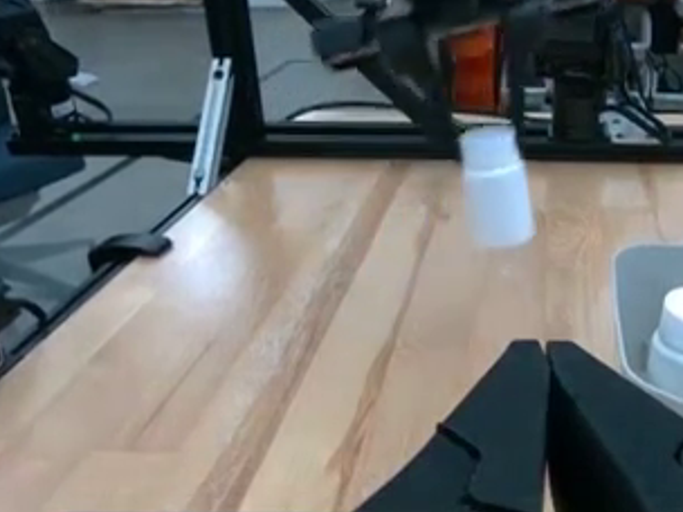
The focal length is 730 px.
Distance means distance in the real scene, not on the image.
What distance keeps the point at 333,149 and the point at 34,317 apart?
341mm

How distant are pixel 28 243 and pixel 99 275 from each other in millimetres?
1813

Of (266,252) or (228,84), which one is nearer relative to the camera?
(266,252)

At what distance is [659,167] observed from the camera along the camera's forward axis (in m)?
0.660

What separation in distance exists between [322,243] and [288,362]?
0.157 meters

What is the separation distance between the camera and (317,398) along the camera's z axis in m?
0.401

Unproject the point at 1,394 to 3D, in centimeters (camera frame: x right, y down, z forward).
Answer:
(-18.3, 7.6, 43.6)

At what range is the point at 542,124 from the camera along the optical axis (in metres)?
0.722

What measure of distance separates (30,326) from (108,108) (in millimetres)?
409

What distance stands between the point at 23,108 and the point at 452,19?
0.550m

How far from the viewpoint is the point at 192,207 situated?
2.167ft

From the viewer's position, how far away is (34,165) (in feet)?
6.096

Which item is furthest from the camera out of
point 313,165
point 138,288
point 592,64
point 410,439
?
point 313,165

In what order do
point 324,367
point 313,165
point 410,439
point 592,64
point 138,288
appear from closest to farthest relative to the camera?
point 410,439
point 324,367
point 138,288
point 592,64
point 313,165

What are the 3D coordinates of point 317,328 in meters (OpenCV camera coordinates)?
(-0.012, 0.045, 0.463)

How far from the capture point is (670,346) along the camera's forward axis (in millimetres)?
310

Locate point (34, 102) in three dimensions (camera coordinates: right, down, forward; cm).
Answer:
(-30.4, -15.6, 79.4)

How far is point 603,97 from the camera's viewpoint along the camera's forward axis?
67.4 cm

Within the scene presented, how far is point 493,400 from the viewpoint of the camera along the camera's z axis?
8.1 centimetres

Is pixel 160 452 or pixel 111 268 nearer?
pixel 160 452

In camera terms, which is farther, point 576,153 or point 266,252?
point 576,153

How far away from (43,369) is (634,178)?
0.498 meters

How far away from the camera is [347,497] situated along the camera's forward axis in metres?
0.333
